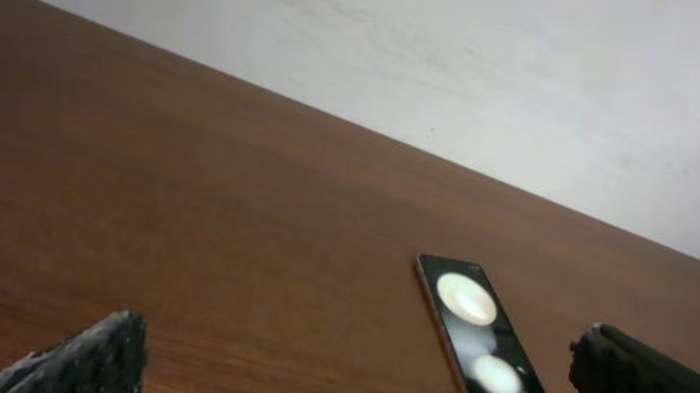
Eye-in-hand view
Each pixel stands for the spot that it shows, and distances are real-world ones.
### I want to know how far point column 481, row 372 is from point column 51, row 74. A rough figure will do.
466mm

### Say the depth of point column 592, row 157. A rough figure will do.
626mm

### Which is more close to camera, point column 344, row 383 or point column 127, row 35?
point column 344, row 383

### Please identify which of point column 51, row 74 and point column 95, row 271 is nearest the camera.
point column 95, row 271

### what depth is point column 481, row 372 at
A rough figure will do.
337mm

